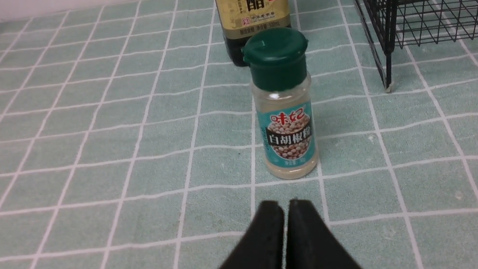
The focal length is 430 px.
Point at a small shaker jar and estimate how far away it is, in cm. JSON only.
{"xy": [286, 109], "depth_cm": 26.8}
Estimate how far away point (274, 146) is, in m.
0.291
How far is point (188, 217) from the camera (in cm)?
29.3
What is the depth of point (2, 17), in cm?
57.4
